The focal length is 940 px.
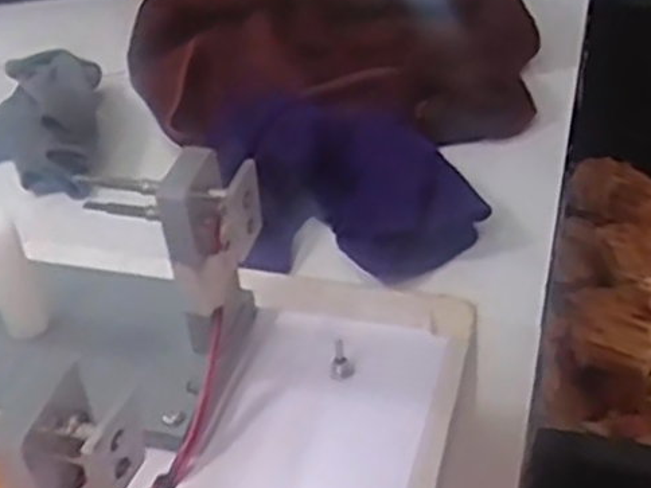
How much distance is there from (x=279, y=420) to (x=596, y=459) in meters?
0.228

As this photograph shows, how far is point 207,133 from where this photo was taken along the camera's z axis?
558 mm

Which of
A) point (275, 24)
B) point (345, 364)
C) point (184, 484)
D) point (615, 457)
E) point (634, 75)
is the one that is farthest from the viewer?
point (634, 75)

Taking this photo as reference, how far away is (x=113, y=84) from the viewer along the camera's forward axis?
2.142 feet

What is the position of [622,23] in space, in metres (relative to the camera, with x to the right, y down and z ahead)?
(0.277, -0.206, 0.850)

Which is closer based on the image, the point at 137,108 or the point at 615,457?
the point at 615,457

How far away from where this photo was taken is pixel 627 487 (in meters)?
0.487

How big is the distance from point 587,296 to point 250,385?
0.541 metres

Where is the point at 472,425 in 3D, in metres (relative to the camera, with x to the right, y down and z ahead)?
(0.062, 0.076, 0.399)

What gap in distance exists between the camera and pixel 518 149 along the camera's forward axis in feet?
1.822

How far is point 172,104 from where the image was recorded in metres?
0.592

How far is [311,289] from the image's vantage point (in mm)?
382

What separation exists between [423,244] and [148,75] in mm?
246

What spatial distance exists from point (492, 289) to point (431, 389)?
0.478 feet

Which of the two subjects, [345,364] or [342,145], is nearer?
[345,364]

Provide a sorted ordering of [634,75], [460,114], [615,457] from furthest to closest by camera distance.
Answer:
[634,75]
[460,114]
[615,457]

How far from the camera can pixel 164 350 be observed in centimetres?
35.0

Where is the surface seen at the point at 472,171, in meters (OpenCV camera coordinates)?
(0.087, -0.043, 0.547)

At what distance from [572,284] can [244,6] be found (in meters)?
0.419

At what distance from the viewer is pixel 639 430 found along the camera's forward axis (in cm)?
70.9

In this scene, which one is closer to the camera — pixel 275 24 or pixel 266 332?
pixel 266 332

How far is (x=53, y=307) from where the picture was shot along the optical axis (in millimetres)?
364

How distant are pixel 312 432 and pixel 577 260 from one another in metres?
0.605
